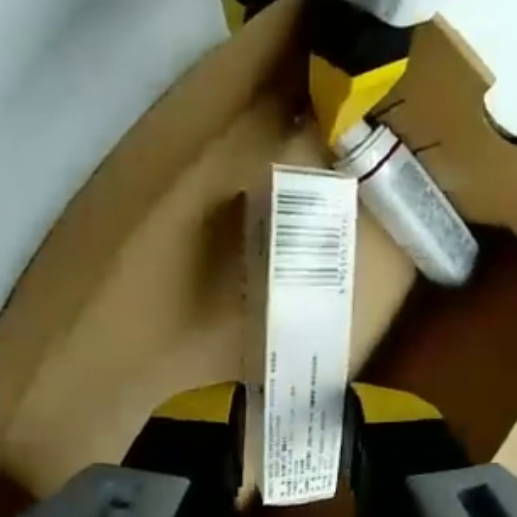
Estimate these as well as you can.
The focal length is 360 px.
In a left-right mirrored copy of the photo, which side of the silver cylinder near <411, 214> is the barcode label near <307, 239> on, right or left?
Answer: right
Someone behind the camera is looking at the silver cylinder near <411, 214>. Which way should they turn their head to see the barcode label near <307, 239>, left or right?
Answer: left
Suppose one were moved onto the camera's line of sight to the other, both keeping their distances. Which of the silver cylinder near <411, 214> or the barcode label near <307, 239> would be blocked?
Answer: the silver cylinder
